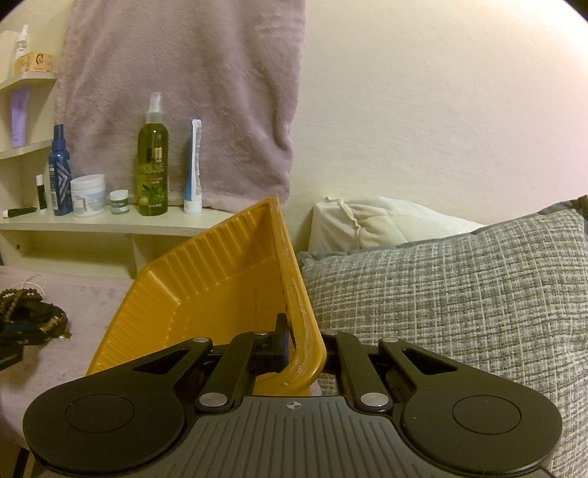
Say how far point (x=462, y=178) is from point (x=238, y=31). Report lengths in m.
0.493
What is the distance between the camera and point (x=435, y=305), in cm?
22.2
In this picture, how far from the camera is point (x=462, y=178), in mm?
478
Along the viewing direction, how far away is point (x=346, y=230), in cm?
39.0
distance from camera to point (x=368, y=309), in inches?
10.4
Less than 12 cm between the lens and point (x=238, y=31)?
No
